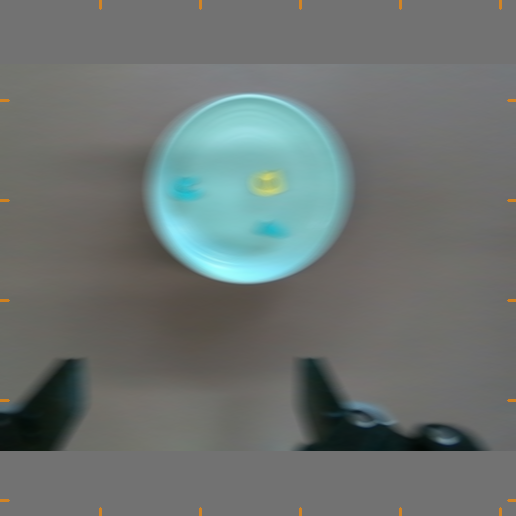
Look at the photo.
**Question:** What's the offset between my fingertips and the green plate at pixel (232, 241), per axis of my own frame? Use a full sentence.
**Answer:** The arm brings its fingertips to the green plate at pixel (232, 241) by translating the gripper 1.1 in to the right, 0.9 in up and 9.8 in forward.

